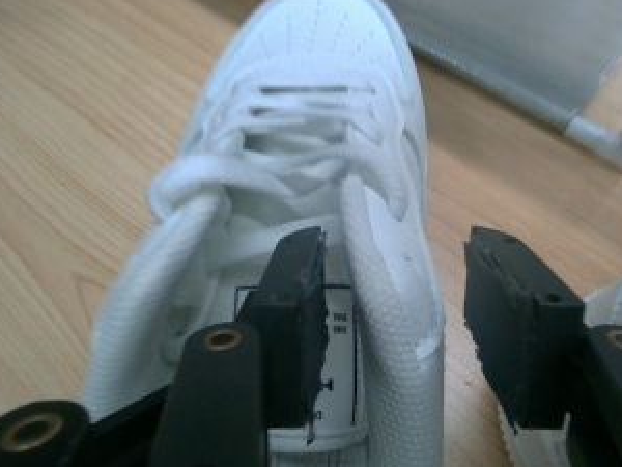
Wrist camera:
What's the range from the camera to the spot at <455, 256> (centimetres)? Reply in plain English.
The camera sees the spot at <455, 256> at a depth of 19.3 centimeters.

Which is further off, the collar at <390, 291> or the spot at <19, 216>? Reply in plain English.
In this photo, of the collar at <390, 291> and the spot at <19, 216>, the more distant one is the spot at <19, 216>.

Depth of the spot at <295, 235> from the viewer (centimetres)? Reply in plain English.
Measured from the camera, the spot at <295, 235> is 9.9 centimeters away.

